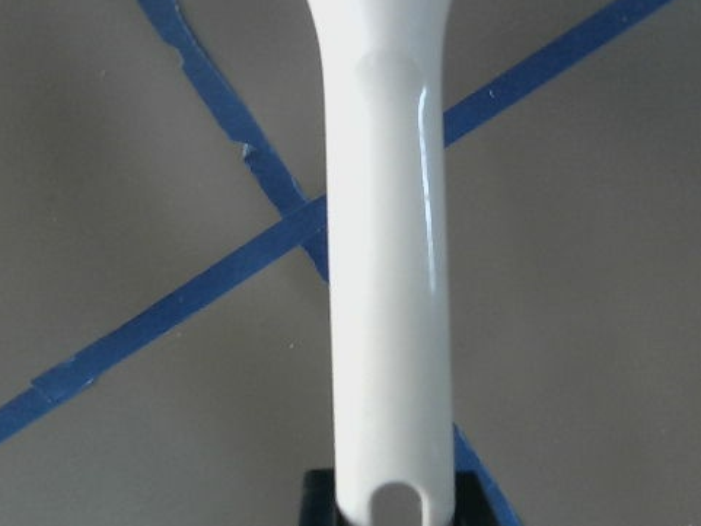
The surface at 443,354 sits 135 millimetres from the camera.
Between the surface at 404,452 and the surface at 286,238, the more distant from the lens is the surface at 286,238.
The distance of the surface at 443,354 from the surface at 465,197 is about 95 millimetres.
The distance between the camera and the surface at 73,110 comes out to 197 millimetres.
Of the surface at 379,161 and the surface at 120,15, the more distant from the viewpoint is the surface at 120,15.
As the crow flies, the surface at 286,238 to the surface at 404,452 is 100 millimetres.
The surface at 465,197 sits 219 millimetres from the camera.
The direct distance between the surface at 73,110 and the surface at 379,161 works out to 113 millimetres.
